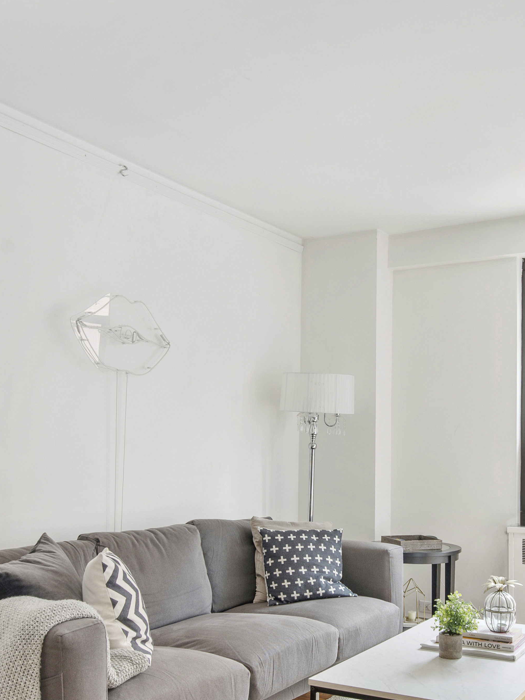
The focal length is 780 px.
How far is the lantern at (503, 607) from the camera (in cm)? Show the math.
Edge pixels: (503, 576), (495, 632)
Actual size ≈ 19.6 cm
Apparent size = √((503 − 495)² + (632 − 576)²) = 57 px
Distance from the camera = focal length × actual size ÷ apparent size = 780 × 19.6 ÷ 57 = 268.2 cm
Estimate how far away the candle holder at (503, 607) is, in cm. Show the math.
Edge pixels: (503, 576), (496, 633)
Actual size ≈ 19.6 cm
Apparent size = √((503 − 496)² + (633 − 576)²) = 57 px
Distance from the camera = focal length × actual size ÷ apparent size = 780 × 19.6 ÷ 57 = 268.2 cm
